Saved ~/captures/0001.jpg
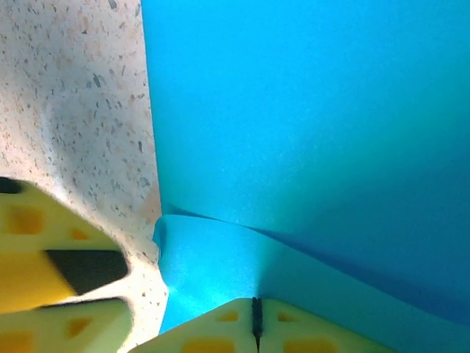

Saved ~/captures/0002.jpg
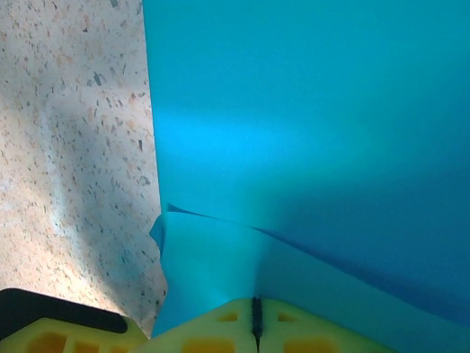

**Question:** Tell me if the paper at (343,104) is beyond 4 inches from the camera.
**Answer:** no

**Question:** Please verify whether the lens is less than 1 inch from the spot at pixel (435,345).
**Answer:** no

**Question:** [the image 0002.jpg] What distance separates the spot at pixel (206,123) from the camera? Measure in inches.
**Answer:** Its depth is about 3.6 inches.

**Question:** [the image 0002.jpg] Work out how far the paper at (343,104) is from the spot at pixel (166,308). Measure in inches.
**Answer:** It's about 3.7 inches.

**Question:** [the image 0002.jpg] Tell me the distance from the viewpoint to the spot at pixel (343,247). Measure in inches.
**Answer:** The depth is 2.8 inches.

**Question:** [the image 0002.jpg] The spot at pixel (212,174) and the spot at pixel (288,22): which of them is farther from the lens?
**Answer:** The spot at pixel (212,174) is the more distant one.

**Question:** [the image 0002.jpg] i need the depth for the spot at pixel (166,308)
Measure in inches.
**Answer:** About 4.8 inches.

